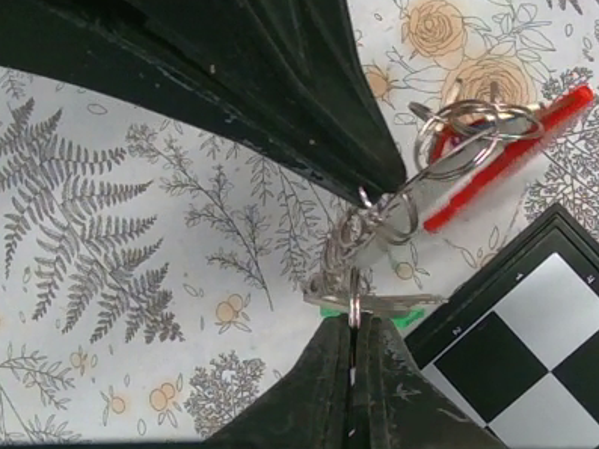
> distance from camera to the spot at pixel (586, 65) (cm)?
Approximately 28.1 centimeters.
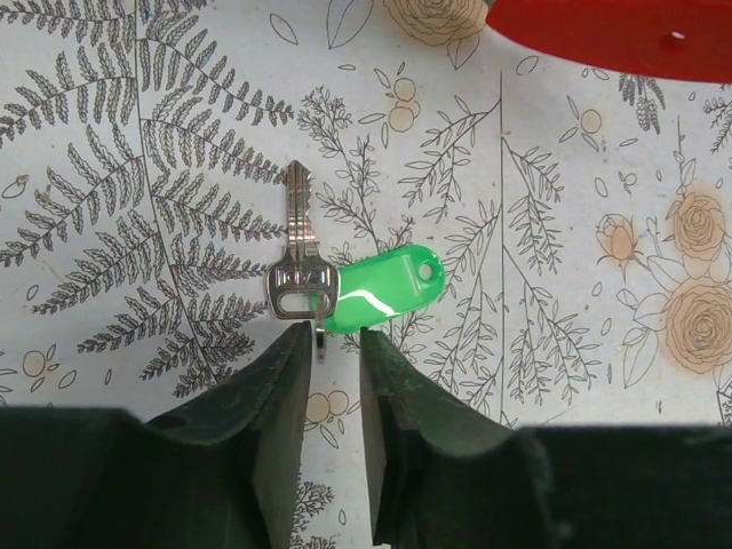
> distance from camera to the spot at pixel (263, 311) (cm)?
Approximately 16.4 centimeters.
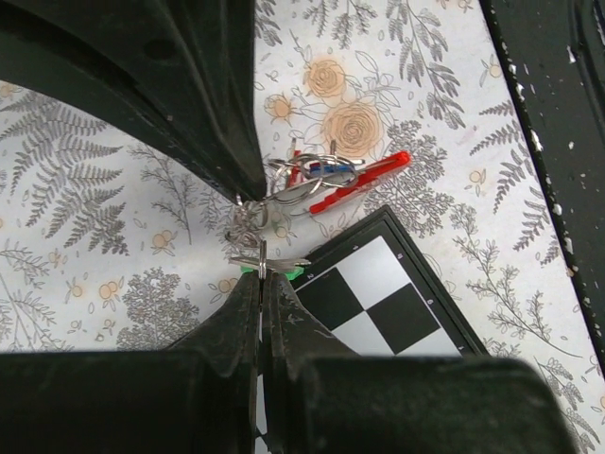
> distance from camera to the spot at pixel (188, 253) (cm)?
Approximately 30.2 centimeters.
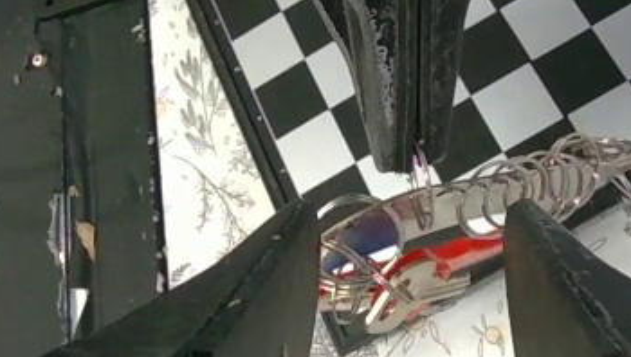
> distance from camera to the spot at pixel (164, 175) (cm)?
Approximately 48.9 centimeters.
